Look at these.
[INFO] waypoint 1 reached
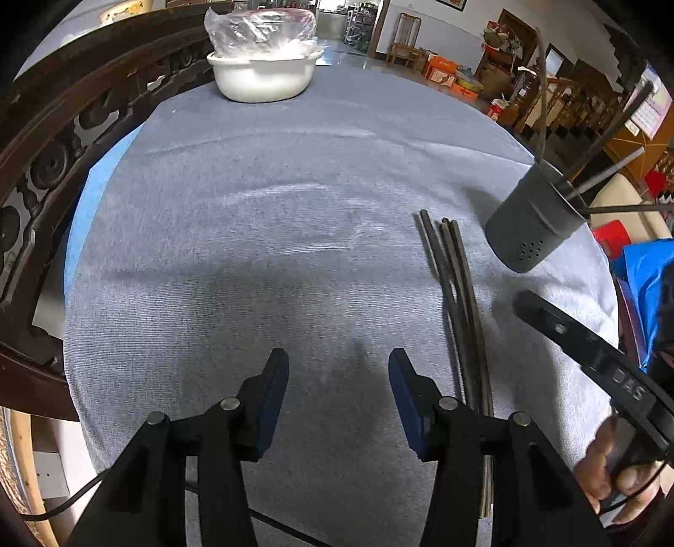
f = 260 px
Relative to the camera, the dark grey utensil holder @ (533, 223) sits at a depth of 174 millimetres.
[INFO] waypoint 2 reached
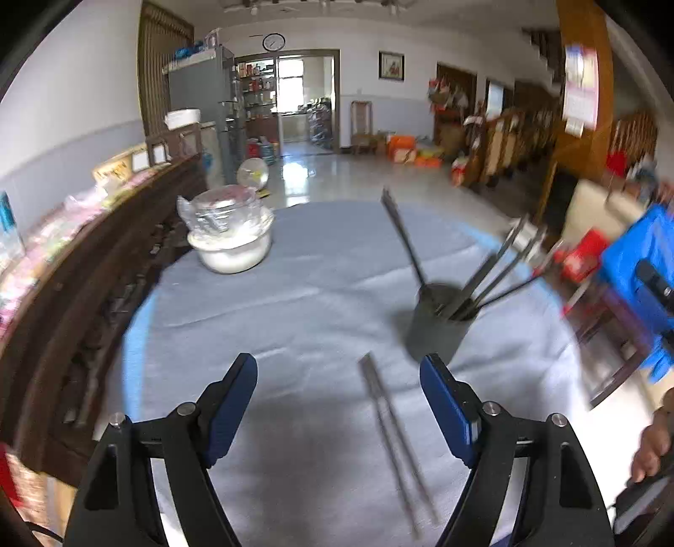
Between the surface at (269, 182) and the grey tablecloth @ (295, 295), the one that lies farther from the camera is the surface at (269, 182).
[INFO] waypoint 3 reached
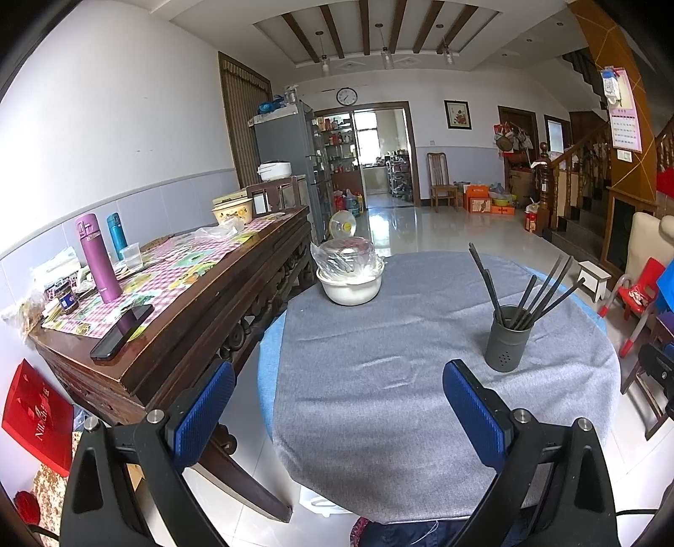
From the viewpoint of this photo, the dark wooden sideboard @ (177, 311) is 350 millimetres away.
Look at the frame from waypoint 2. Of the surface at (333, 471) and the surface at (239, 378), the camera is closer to the surface at (239, 378).
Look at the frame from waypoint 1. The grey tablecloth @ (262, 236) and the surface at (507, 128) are 3287 millimetres apart.
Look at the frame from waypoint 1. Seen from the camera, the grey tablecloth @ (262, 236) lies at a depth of 186 millimetres.
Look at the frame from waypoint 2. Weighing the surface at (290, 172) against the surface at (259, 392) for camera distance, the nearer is the surface at (259, 392).
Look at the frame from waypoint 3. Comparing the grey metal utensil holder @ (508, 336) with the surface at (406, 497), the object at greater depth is the grey metal utensil holder @ (508, 336).
